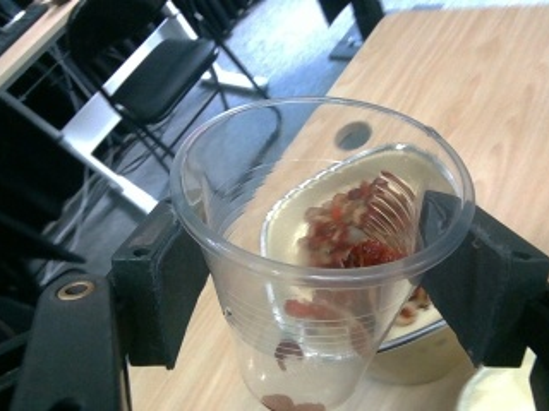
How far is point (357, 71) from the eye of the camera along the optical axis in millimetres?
549

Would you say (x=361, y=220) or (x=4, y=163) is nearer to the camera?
(x=361, y=220)

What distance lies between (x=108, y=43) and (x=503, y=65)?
102.1cm

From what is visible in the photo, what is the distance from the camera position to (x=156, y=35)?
1.756m

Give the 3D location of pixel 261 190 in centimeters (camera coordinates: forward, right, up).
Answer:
(13.0, -0.4, 0.5)

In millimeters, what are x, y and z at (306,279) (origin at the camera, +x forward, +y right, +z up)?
(66, 6, -13)

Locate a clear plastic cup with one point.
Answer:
[292,161]

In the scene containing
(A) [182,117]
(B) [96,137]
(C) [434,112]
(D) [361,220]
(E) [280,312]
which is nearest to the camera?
(E) [280,312]

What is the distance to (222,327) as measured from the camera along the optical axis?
1.365ft

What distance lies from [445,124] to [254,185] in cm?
37.3

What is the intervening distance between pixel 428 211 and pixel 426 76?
17.84 inches

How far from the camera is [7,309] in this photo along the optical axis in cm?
124.8

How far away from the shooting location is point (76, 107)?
177.2 cm

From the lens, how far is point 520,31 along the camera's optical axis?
1.471 feet

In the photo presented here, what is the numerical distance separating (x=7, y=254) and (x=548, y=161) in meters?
1.956

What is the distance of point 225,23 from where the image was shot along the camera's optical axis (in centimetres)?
229.3

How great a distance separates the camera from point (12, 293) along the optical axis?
1460 millimetres

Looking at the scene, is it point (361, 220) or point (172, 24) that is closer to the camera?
point (361, 220)
